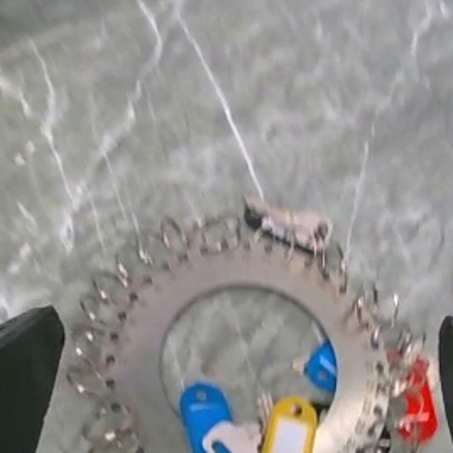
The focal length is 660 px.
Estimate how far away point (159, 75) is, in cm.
40.8
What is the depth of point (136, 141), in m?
0.38
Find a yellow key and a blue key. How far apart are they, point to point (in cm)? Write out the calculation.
Yellow key: pixel (293, 421), depth ~ 30.4 cm
Blue key: pixel (322, 371), depth ~ 33.1 cm
Difference across the image ~ 2.4 cm
Depth difference = 33.1 - 30.4 = 2.7 cm
Total distance = sqrt(difference across the image**2 + depth difference**2) = sqrt(2.4**2 + 2.7**2) = 3.6 cm
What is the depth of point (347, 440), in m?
0.31
